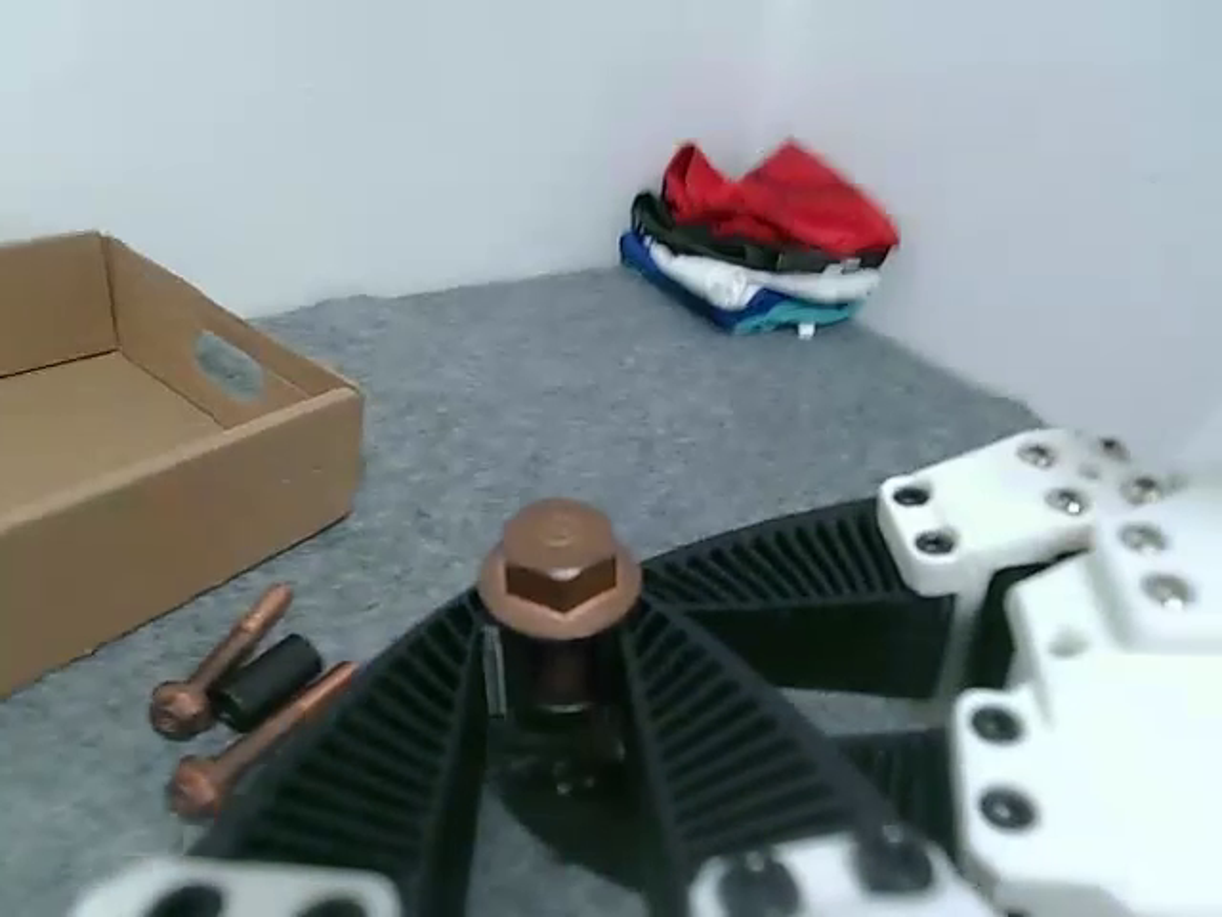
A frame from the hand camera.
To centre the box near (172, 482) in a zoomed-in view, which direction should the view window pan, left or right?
left
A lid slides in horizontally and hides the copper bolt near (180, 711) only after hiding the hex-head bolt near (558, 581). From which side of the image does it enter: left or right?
right
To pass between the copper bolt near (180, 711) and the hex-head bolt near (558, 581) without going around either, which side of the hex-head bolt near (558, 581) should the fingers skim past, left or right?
left
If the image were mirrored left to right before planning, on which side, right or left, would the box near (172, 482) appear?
right
